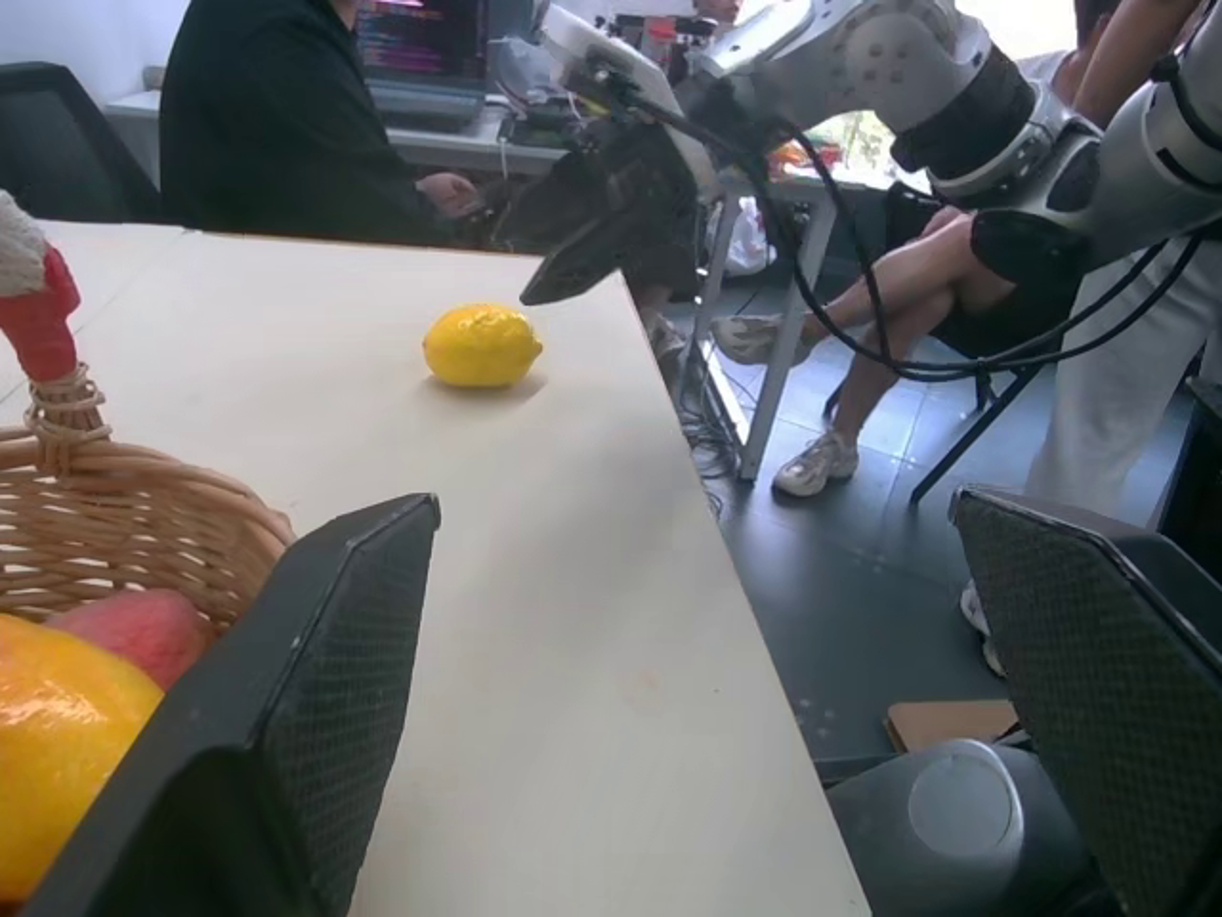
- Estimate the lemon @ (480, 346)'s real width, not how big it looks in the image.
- Somewhere near 74 mm.
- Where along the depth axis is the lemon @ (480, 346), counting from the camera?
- Looks like 467 mm.
